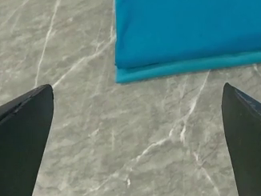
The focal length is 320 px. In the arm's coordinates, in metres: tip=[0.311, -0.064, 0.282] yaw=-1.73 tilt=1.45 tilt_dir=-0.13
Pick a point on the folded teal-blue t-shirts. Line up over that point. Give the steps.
Folded teal-blue t-shirts: at (189, 8)
Where the gripper would land: (193, 191)
Error right in the picture ~ 0.015 m
Error up in the picture ~ 0.245 m
Picture right, in the arm's axes = (cos(yaw), sin(yaw)) = (cos(-1.73), sin(-1.73)) = (-0.159, -0.987)
Picture up, in the arm's axes = (-sin(yaw), cos(yaw)) = (0.987, -0.159)
Move = error right * picture right + error up * picture up = 0.015 * (-0.159, -0.987) + 0.245 * (0.987, -0.159) = (0.239, -0.054) m
Goal = tip + move = (0.311, -0.064) + (0.239, -0.054) = (0.550, -0.118) m
Distance to move = sqrt(0.239**2 + (-0.054)**2) = 0.245 m
Lined up already (within 0.02 m)? 0.245 >= 0.02, so no
